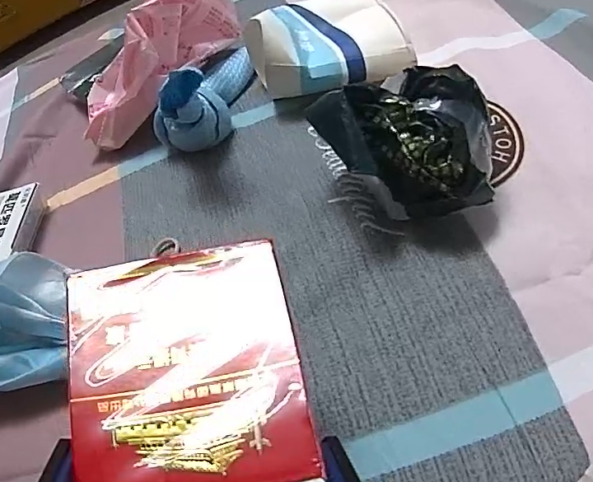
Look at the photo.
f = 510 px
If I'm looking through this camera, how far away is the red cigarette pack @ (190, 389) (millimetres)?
I'd estimate 105 mm.
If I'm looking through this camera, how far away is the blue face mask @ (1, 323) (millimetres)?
I'd estimate 177 mm.
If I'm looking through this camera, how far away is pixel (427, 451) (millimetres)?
I'd estimate 152 mm.
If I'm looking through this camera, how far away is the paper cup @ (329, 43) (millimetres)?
I'd estimate 273 mm.
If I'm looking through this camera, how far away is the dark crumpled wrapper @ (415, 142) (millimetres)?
I'd estimate 192 mm.
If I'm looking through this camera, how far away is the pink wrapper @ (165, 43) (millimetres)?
I'd estimate 281 mm.
